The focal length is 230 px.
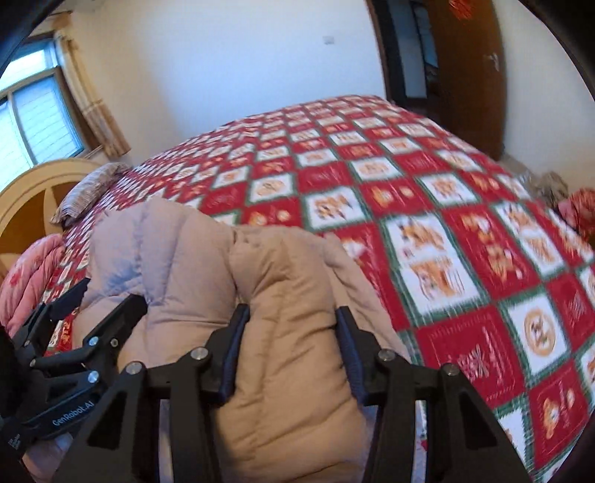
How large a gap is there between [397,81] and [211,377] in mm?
4063

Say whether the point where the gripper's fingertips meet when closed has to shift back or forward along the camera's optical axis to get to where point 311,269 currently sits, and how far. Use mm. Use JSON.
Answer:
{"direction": "back", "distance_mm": 20}

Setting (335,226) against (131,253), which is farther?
(335,226)

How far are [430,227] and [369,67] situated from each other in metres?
2.12

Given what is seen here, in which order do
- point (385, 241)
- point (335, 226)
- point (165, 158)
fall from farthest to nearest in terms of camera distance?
point (165, 158) > point (335, 226) > point (385, 241)

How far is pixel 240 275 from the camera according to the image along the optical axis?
0.11 meters

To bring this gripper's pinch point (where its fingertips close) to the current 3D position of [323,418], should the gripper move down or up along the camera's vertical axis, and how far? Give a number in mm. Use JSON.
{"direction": "down", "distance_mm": 21}

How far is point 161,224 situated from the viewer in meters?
0.12

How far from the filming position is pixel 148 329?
9.9 centimetres

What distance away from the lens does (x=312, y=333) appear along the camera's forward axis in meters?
0.09

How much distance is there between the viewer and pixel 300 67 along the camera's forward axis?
147.2 centimetres

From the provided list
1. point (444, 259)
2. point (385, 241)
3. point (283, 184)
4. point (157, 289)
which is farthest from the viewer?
point (283, 184)

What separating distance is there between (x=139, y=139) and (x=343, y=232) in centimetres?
226.2

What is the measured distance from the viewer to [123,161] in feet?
4.80

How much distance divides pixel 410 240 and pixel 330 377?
21.5cm

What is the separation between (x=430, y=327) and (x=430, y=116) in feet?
11.73

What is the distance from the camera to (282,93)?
1639 mm

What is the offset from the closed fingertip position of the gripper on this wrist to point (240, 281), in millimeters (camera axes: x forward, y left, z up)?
(-18, 26, 23)

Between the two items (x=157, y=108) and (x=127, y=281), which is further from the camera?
(x=157, y=108)

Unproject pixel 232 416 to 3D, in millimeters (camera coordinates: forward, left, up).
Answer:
(61, 20, -55)

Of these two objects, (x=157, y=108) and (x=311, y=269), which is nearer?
(x=311, y=269)

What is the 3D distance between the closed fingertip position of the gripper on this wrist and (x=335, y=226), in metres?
0.19

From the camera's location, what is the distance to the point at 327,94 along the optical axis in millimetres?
1658

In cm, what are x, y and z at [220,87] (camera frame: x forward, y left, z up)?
(153.5, 61.6, 146.1)

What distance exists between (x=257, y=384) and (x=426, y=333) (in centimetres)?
16.2

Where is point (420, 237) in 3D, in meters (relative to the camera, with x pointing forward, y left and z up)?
(0.238, -0.153, 0.019)

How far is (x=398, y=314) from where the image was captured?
0.19m
